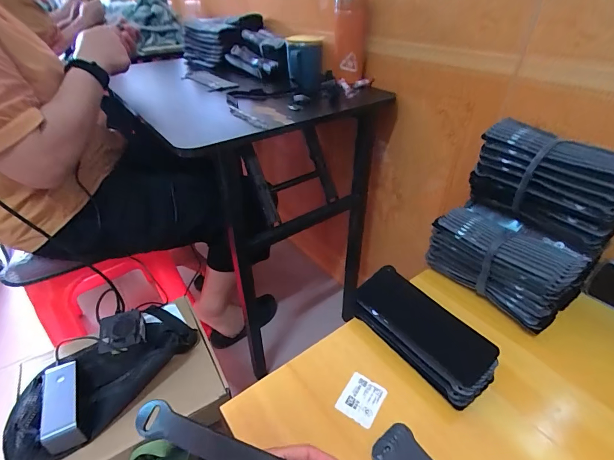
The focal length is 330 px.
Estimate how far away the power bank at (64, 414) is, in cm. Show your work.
Endpoints: (53, 367), (65, 451)
Actual span ≈ 13.8 cm
Apparent span = √((65 − 53)² + (451 − 367)²) = 85 px
Distance = focal length × actual span ÷ apparent span = 330 × 13.8 ÷ 85 = 53.6 cm
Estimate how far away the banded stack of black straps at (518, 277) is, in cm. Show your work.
Endpoints: (432, 223), (573, 300)
Actual span ≈ 26.8 cm
Apparent span = √((573 − 432)² + (300 − 223)²) = 161 px
Distance = focal length × actual span ÷ apparent span = 330 × 26.8 ÷ 161 = 54.9 cm
